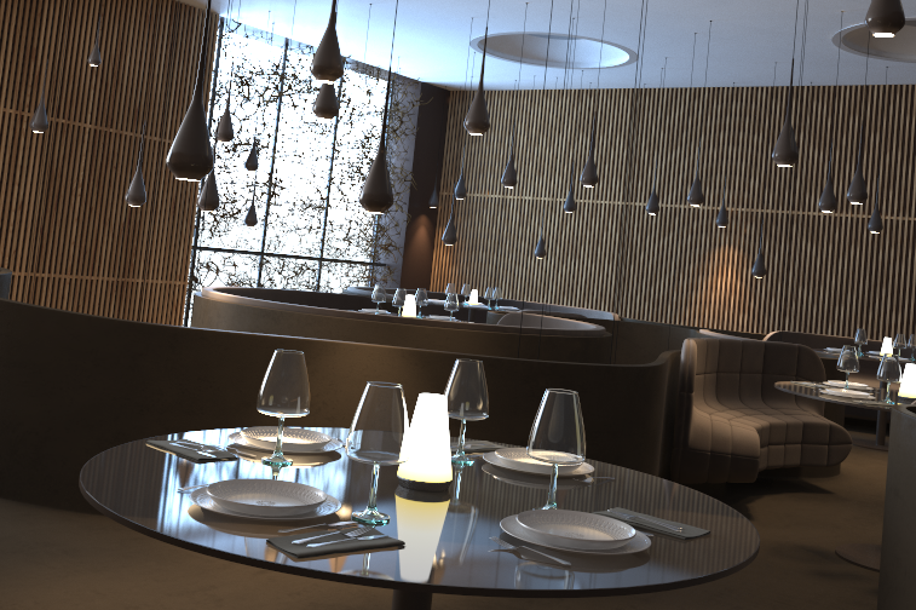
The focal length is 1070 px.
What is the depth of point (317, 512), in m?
2.36
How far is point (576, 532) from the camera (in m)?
2.34
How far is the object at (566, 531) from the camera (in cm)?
235.5
